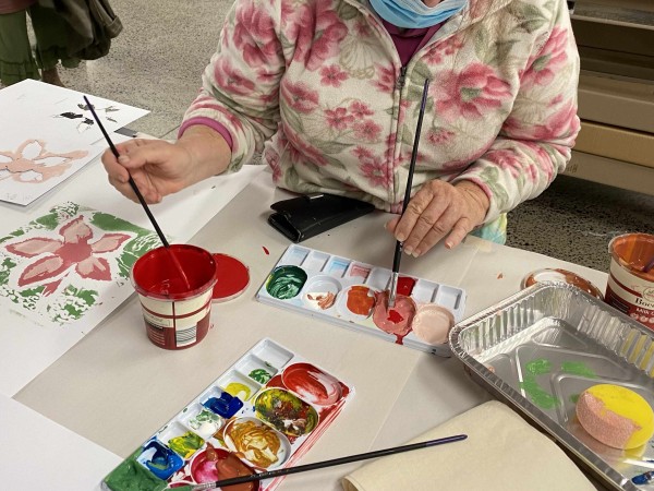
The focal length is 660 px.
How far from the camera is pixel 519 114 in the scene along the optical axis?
897 millimetres

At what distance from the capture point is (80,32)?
2171 millimetres

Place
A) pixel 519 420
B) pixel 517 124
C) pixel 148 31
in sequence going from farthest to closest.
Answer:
1. pixel 148 31
2. pixel 517 124
3. pixel 519 420

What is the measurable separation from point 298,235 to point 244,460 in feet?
1.19

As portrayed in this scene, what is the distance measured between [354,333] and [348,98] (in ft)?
1.07

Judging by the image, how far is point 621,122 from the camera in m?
1.89

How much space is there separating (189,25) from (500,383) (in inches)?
110

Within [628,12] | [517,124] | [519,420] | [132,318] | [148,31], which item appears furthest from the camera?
[148,31]

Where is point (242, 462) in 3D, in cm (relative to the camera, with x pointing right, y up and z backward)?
(-8, -20, -61)

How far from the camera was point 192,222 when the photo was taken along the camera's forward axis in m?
0.93

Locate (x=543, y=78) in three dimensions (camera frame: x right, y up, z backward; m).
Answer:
(0.28, 0.22, -0.86)

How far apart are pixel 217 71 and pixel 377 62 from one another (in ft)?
0.76

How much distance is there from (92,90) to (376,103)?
1.95 metres

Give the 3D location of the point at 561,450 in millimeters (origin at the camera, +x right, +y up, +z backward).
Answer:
(221, -193, -619)

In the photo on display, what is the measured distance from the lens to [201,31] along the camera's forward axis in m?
3.03

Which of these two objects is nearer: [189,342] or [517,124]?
[189,342]

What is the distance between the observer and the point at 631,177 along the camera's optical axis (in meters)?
1.97

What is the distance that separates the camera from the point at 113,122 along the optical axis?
114cm

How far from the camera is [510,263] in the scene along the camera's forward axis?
89 cm

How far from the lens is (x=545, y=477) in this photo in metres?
0.60

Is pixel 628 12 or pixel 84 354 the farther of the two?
pixel 628 12

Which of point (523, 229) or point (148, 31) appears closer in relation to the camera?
point (523, 229)

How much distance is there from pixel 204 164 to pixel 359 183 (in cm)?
22
